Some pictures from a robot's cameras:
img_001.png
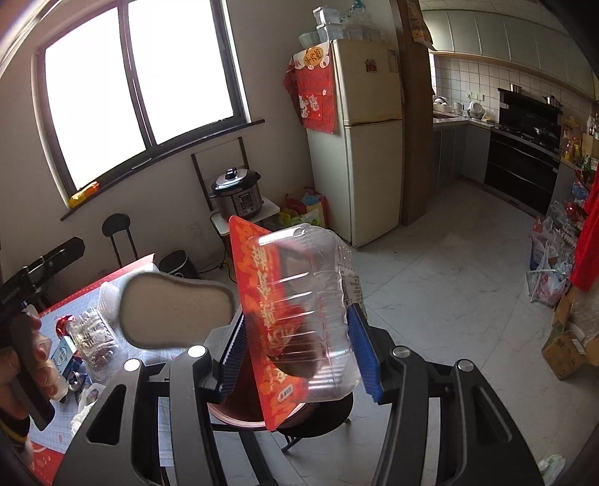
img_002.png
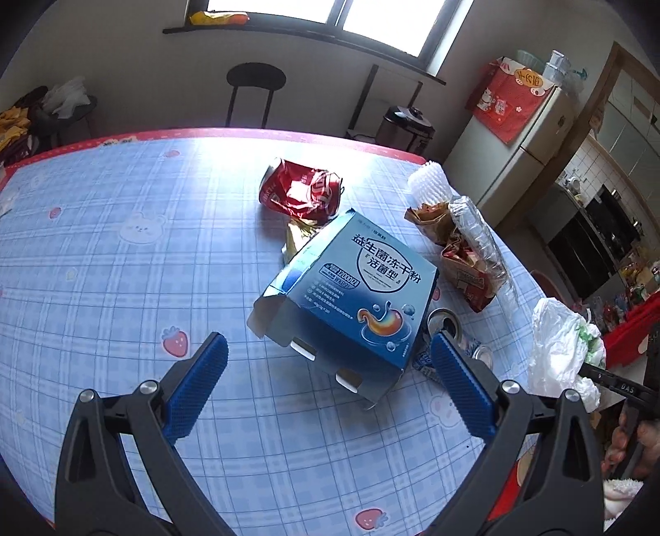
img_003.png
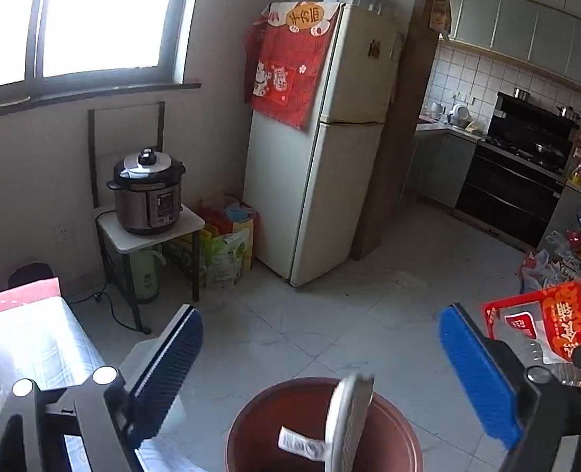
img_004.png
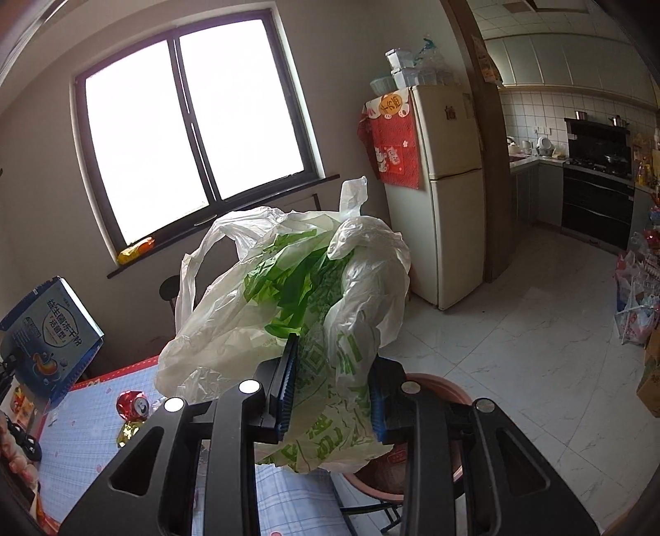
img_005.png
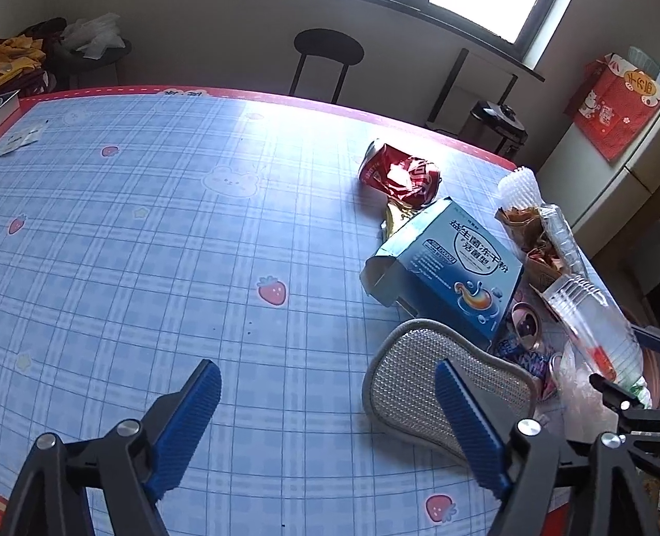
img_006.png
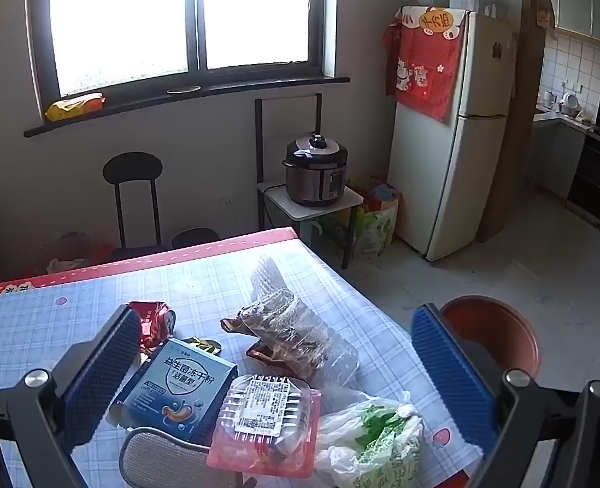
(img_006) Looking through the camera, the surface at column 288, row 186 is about 1.51 m away.
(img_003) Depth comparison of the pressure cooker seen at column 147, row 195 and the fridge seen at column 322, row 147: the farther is the fridge.
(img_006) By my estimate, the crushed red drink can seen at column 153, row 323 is 0.51 m from the camera.
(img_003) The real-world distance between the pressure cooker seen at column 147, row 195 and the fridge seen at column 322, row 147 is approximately 0.71 m.
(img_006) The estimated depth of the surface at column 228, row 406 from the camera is 0.36 m.
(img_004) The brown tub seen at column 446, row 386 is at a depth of 0.41 m.
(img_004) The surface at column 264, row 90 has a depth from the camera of 1.31 m.
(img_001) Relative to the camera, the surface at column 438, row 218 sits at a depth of 1.75 m.
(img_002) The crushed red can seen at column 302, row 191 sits 0.31 m from the camera.
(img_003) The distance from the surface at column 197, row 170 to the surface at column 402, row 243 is 1.50 m.
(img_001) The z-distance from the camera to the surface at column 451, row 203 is 1.91 m.
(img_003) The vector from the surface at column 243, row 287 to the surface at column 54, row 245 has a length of 0.97 m.
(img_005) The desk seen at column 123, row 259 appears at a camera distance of 0.25 m.
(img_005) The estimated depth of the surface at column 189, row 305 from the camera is 0.24 m.
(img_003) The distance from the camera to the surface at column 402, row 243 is 2.27 m.
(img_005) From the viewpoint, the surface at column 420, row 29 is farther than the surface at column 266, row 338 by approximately 0.77 m.
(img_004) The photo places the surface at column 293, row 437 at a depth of 0.09 m.
